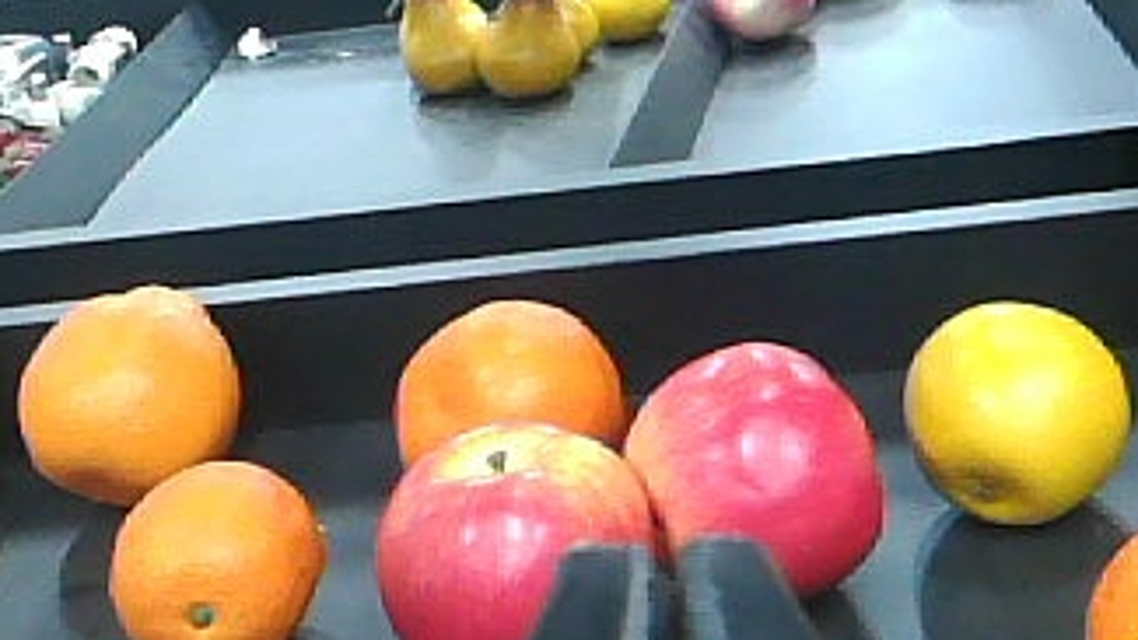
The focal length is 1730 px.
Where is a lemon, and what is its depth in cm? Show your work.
Location: (1020, 407)
Endpoints: (936, 330), (1095, 488)
Apparent size = √((1095 − 936)² + (488 − 330)²) = 224 px
Real size ≈ 8.2 cm
Depth = focal length × real size / apparent size = 1730 × 8.2 / 224 = 63.3 cm
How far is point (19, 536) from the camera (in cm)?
77.6
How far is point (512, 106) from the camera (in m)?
1.31
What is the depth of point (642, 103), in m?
1.13
